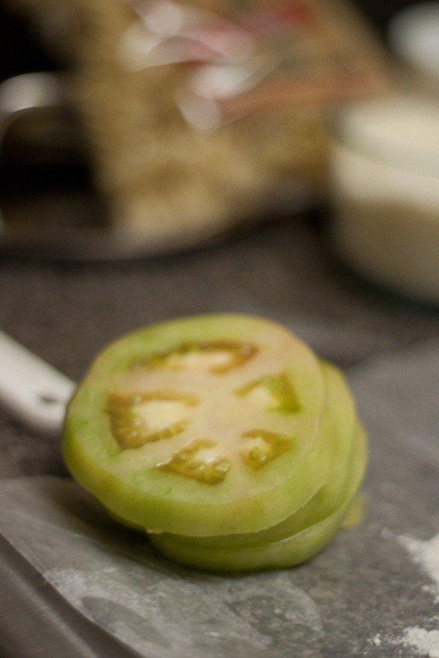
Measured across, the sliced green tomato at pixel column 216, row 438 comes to 7.3 centimeters.
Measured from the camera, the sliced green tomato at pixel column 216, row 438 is 31.6 centimeters away.
